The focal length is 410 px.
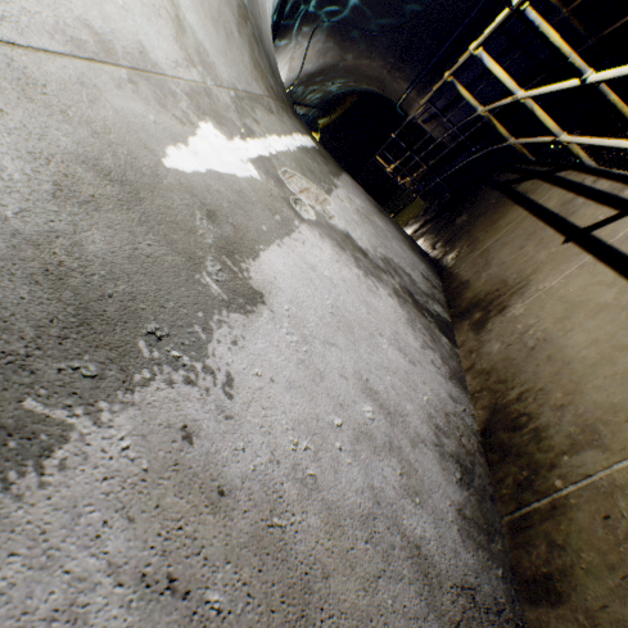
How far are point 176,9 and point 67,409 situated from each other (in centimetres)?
257

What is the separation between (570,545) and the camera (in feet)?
4.42

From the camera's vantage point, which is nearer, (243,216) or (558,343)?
(243,216)

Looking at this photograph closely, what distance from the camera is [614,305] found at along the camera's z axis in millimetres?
1922

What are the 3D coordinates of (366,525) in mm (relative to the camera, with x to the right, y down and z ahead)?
(125, 521, 1064)

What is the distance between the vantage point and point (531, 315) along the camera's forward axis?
2362 millimetres

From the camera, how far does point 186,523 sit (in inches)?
28.7

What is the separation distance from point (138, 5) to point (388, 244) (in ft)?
7.48

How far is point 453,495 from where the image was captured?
1472mm

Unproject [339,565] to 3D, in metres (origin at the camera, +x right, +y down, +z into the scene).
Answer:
(0.05, 0.54, 0.92)

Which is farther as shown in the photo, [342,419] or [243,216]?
[243,216]

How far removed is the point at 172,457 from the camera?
0.78 m

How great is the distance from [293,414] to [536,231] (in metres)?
2.68

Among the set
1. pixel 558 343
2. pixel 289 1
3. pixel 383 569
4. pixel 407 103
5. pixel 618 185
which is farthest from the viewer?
pixel 407 103

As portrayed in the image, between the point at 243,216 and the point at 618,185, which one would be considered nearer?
the point at 243,216

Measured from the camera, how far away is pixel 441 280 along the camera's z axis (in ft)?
12.7

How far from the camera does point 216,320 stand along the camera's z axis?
44.7 inches

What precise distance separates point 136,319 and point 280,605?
2.09 ft

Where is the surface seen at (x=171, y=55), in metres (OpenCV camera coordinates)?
(-0.76, -1.37, 2.04)

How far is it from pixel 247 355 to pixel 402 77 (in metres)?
9.53

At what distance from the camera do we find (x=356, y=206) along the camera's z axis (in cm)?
345

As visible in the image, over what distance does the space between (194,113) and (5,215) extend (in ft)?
4.54

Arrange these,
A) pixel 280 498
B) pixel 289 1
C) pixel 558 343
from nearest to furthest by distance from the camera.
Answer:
pixel 280 498 → pixel 558 343 → pixel 289 1
